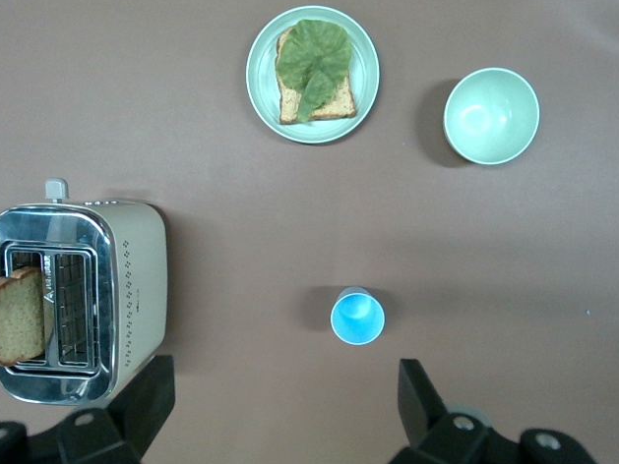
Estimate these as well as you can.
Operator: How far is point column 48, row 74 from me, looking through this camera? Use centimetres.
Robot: About 60.0 centimetres.
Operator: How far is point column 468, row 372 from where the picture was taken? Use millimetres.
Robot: About 639 millimetres.
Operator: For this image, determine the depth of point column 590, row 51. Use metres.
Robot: About 0.581 metres.
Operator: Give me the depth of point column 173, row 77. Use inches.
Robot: About 23.5 inches.
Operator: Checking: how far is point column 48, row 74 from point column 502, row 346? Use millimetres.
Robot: About 858 millimetres.
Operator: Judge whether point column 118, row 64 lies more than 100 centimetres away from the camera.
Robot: No.
